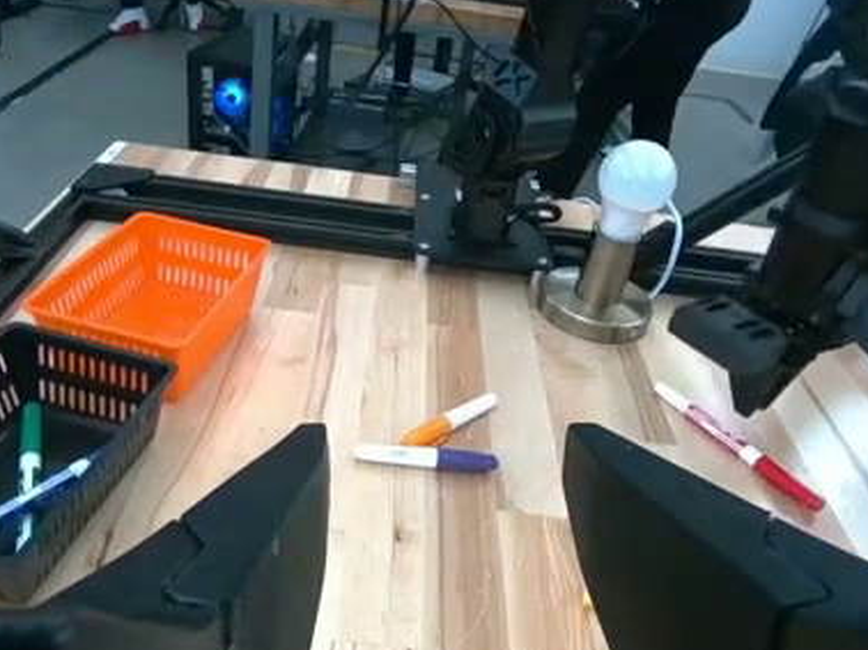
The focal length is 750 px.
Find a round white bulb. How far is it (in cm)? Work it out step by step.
Location: (639, 168)
Edges: (637, 141), (637, 237)
Apparent span = 237 - 141 = 96 px
Real span ~ 7.4 cm
Distance = focal length * real span / apparent span = 750 * 7.4 / 96 = 57.8 cm
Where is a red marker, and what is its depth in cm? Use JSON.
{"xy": [772, 471], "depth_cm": 48.6}
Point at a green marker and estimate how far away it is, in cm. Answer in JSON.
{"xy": [31, 462], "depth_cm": 41.3}
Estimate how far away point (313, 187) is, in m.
0.793
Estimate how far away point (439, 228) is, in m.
0.693
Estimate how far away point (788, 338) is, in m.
0.435
